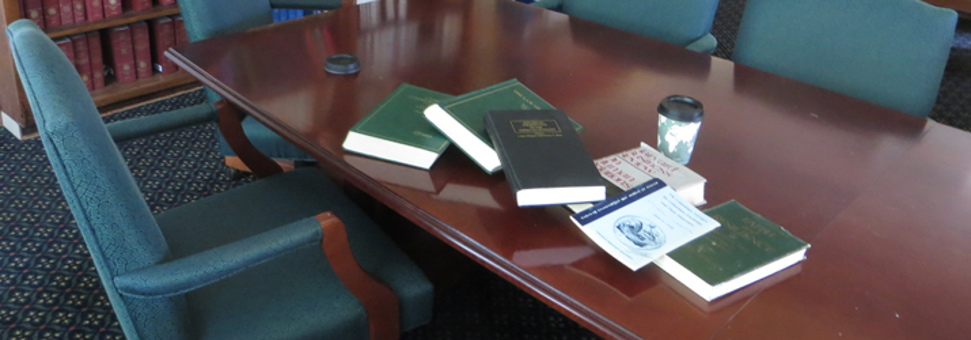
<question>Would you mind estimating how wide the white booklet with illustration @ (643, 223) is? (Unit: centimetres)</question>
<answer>roughly 12.6 centimetres</answer>
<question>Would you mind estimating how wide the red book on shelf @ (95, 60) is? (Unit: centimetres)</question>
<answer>roughly 5.0 centimetres</answer>
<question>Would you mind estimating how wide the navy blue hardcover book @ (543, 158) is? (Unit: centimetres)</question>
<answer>roughly 15.2 centimetres</answer>
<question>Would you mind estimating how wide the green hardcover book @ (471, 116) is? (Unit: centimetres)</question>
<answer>roughly 19.5 centimetres</answer>
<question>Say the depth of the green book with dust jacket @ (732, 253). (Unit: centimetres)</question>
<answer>roughly 136.9 centimetres</answer>
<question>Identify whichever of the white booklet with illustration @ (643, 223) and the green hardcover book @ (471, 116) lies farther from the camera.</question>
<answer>the green hardcover book</answer>
